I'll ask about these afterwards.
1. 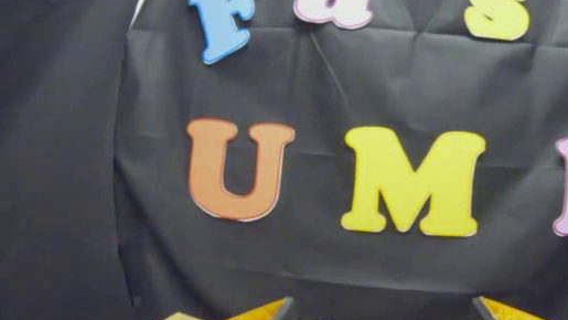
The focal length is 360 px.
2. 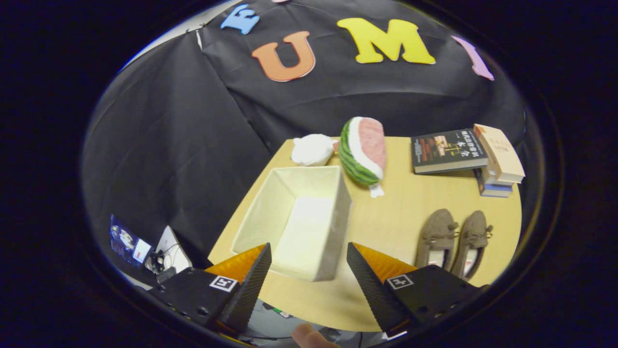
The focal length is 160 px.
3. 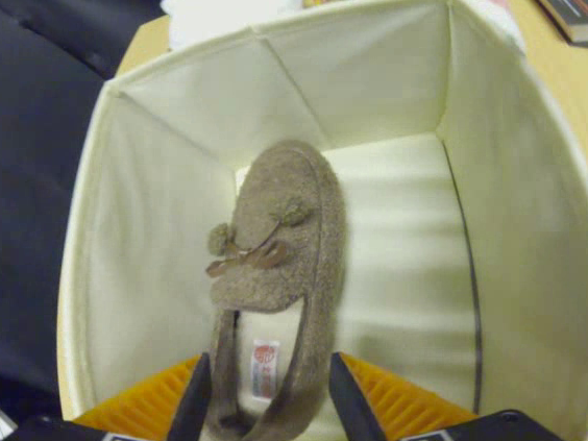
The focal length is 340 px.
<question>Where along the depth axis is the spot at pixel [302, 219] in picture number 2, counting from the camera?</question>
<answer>45 centimetres</answer>
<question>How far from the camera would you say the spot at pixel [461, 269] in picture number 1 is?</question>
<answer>78 centimetres</answer>
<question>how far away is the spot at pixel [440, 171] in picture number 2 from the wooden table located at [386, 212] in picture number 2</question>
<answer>23 centimetres</answer>
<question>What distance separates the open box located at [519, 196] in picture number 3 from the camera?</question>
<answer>12 centimetres</answer>
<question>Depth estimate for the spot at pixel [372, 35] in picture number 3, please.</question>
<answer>13 centimetres</answer>
